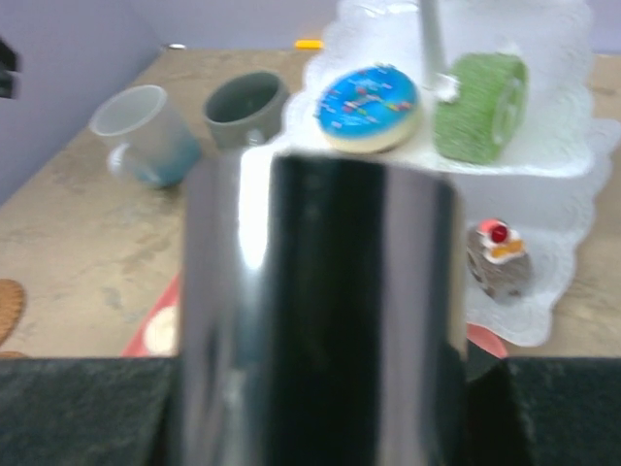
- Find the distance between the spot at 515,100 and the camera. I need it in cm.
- 22.3 cm
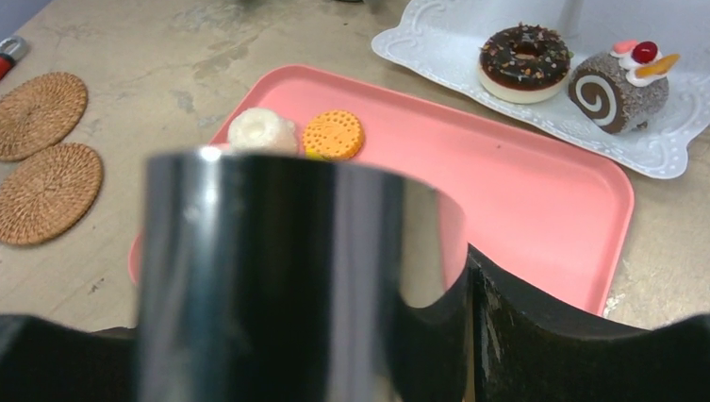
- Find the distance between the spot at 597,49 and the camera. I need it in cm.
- 31.8 cm
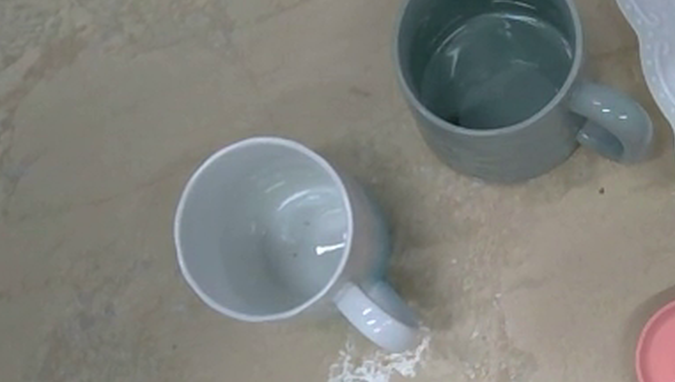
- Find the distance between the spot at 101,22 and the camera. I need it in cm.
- 52.3 cm
